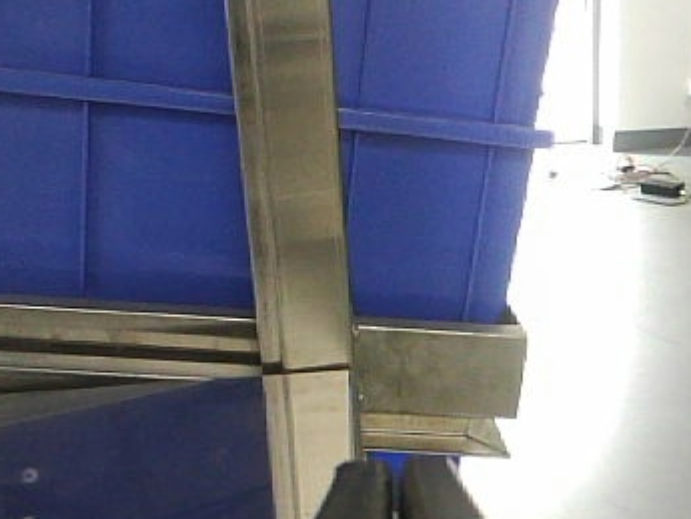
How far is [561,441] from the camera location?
2315mm

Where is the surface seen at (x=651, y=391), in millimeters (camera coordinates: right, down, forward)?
(794, 344, 2531)

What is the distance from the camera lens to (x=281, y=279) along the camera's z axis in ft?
2.130

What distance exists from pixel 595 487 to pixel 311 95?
1702 mm

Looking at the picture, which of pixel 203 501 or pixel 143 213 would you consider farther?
pixel 143 213

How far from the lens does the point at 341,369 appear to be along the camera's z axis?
0.664m

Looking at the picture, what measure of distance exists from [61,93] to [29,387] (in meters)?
0.200

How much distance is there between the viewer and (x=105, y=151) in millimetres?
717

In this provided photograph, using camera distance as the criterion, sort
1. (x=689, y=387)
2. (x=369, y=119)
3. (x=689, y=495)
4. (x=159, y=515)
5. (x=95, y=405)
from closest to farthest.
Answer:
(x=159, y=515), (x=95, y=405), (x=369, y=119), (x=689, y=495), (x=689, y=387)

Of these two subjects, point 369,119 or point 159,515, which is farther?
point 369,119

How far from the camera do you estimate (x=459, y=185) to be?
0.732 meters

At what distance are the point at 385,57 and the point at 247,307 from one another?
0.212m

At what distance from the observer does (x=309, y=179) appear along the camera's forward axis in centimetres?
63.0

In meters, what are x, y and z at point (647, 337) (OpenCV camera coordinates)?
(0.890, 0.231, 2.877)

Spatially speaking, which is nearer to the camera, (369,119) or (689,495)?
(369,119)

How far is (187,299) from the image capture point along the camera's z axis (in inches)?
29.55

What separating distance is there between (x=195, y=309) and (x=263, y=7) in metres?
0.226

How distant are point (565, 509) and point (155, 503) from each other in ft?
5.484

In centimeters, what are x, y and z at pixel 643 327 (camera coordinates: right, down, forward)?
(90.4, 20.7, 296.2)

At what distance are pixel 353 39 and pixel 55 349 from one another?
0.989ft

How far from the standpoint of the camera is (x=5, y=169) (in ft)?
2.369

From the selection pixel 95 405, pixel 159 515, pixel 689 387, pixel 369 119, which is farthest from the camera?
pixel 689 387

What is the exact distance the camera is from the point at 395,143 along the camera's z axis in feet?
2.358
